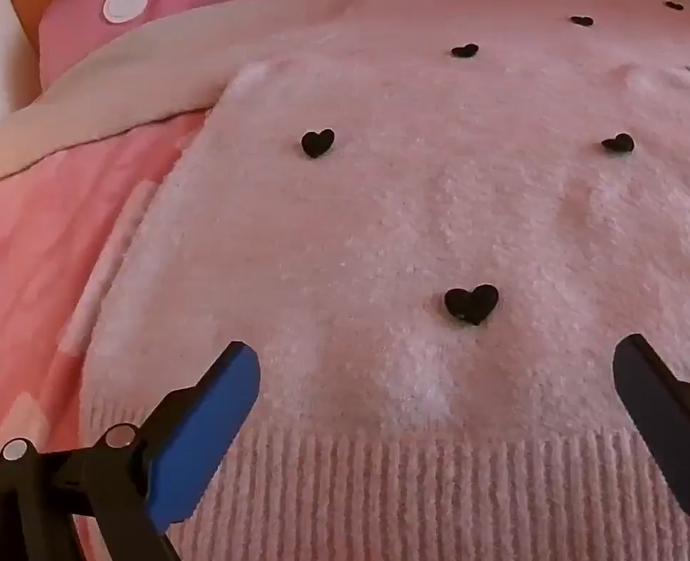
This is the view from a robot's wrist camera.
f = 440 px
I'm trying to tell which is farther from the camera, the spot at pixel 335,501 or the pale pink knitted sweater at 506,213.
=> The pale pink knitted sweater at 506,213.
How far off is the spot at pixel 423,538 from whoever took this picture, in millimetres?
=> 122 millimetres.
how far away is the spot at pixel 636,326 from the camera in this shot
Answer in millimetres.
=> 141 millimetres.
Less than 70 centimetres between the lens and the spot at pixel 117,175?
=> Yep.
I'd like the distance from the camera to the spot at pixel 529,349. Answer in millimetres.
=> 149 millimetres.
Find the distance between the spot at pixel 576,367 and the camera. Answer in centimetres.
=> 14.0 centimetres.
